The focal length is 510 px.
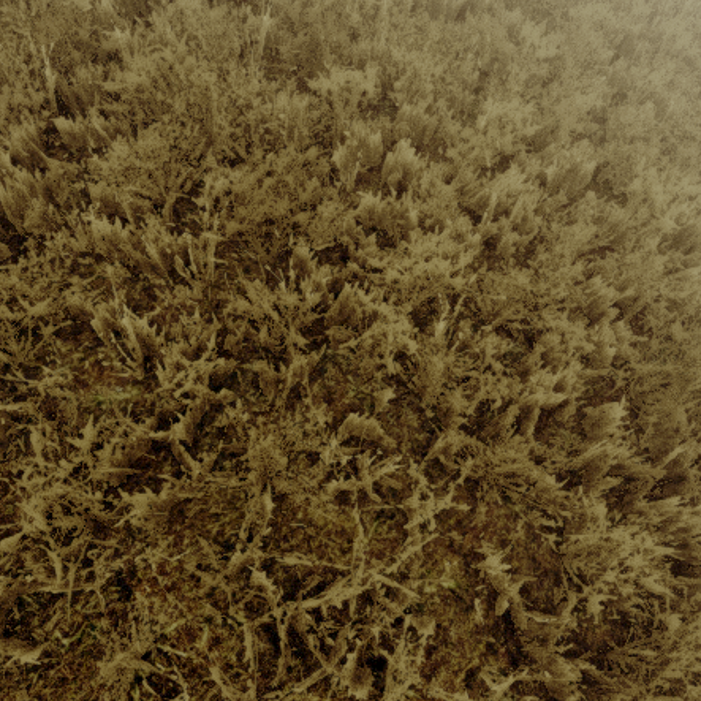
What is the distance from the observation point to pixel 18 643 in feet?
8.13

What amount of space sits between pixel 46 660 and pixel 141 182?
2544 mm

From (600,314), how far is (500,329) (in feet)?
2.58

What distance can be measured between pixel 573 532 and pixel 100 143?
13.1 ft

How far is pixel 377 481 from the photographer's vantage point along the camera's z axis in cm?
300

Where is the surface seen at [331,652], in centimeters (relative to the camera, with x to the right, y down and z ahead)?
(-7, 143, 254)

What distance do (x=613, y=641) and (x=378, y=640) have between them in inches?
51.1

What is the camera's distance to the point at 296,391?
3.16 metres

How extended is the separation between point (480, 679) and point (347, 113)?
3.88 metres

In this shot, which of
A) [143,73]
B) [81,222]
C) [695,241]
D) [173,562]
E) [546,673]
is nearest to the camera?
[546,673]

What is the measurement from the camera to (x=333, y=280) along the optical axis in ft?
10.8

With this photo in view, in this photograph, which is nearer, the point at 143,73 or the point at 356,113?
the point at 143,73

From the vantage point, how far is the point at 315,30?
3.80 meters

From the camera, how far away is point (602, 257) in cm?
399

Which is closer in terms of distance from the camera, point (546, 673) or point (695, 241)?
point (546, 673)

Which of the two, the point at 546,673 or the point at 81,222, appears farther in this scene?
the point at 81,222

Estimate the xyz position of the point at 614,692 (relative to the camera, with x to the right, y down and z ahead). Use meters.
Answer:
(1.29, 1.65, 2.44)

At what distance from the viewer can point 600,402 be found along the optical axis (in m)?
3.42

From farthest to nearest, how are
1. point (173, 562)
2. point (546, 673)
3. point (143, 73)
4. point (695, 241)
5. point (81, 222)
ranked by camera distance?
point (695, 241)
point (81, 222)
point (143, 73)
point (173, 562)
point (546, 673)

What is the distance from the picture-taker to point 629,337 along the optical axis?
341 centimetres

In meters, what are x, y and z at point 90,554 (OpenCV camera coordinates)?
(-1.23, 0.97, 2.69)

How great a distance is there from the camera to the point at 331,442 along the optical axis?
284 centimetres

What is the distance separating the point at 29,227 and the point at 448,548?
305 cm
